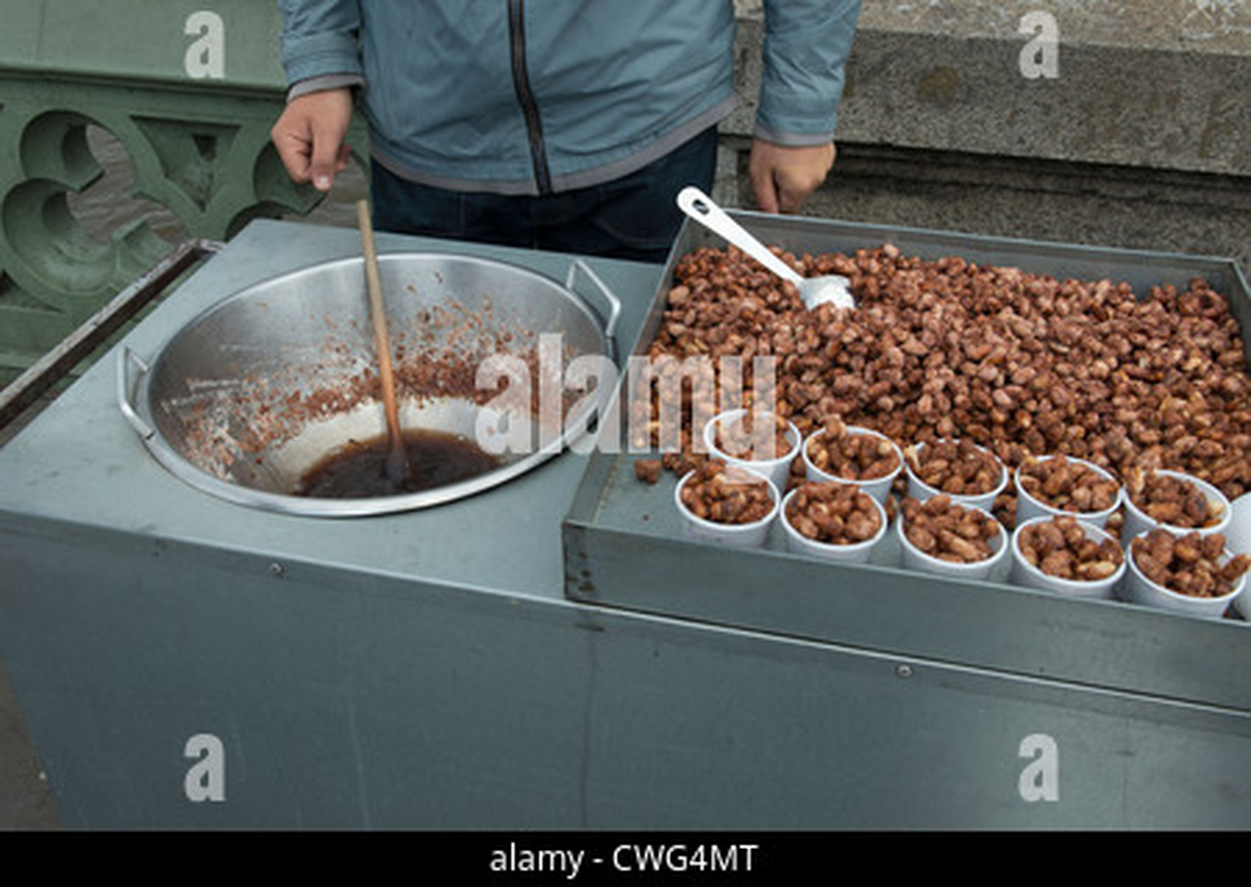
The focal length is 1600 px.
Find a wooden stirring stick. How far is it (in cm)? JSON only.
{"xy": [385, 351], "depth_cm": 155.2}
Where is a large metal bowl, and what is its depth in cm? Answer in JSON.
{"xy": [329, 376], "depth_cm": 170.2}
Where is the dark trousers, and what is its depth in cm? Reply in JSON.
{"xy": [557, 215], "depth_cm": 186.3}
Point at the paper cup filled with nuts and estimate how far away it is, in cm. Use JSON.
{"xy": [1066, 557], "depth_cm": 123.4}
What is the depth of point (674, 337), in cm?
150.6
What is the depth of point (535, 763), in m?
1.42
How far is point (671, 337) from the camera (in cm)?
150.9
